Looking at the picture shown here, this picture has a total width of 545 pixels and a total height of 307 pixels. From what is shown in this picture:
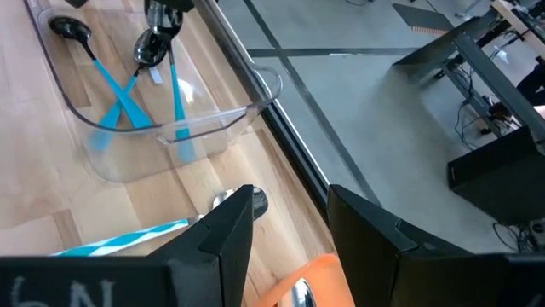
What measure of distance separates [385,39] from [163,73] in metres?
2.977

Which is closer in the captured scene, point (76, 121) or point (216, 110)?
point (76, 121)

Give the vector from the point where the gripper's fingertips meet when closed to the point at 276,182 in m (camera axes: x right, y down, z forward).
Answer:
(-0.004, 0.019, 0.221)

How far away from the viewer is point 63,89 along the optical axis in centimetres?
27.1

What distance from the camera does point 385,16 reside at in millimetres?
3131

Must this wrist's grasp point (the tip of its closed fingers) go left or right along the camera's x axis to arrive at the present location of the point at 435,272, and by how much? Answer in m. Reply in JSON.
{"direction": "right", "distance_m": 0.021}

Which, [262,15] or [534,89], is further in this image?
[534,89]

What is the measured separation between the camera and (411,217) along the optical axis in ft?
5.509

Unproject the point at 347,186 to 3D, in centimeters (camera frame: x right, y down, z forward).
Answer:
(43.8, 20.1, 157.6)

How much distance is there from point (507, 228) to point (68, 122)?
9.063 ft

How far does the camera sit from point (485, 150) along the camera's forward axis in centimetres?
188.2

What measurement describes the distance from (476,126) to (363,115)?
1.520m

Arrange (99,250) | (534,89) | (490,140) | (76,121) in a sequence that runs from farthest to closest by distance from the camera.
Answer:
1. (490,140)
2. (534,89)
3. (76,121)
4. (99,250)

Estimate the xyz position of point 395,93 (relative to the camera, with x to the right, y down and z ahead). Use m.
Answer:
(1.065, -0.490, 2.357)

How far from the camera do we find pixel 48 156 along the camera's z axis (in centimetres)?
23.7

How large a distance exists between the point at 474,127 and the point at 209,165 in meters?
3.132

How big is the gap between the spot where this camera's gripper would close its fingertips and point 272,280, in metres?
0.196

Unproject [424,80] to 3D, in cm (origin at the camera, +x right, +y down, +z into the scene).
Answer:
(152.7, -69.7, 273.3)

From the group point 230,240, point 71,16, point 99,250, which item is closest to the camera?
point 230,240

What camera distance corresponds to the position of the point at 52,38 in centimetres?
29.2

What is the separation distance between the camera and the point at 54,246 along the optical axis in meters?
0.210

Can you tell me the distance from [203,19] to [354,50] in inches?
89.01

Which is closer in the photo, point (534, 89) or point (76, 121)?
point (76, 121)

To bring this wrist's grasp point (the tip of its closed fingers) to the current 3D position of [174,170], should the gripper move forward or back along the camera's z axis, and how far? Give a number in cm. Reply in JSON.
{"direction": "forward", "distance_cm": 17.3}

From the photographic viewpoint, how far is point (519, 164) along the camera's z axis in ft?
5.447

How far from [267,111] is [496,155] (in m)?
2.052

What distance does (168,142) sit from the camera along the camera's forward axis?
8.75 inches
